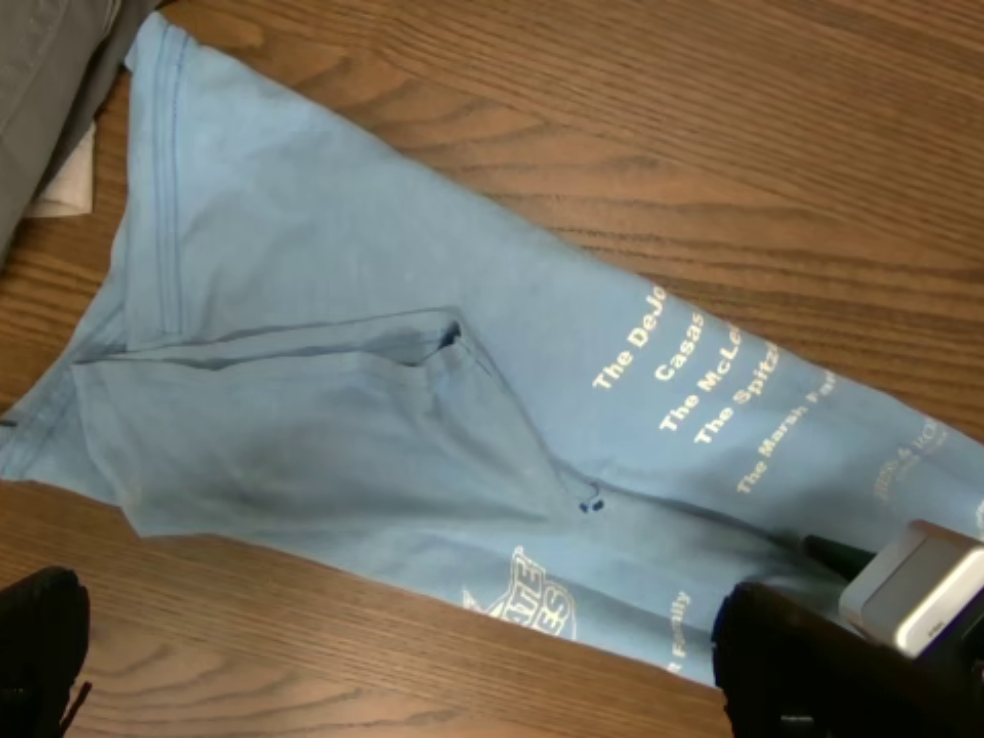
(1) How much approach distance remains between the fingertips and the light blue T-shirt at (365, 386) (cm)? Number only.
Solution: 19.3
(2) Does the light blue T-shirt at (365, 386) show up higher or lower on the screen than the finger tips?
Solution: higher
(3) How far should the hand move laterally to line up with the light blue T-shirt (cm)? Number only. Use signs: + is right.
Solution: -1.8
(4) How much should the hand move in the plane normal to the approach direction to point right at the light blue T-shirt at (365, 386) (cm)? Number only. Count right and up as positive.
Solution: (-1.8, -6.5)
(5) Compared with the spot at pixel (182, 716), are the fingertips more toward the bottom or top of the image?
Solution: top
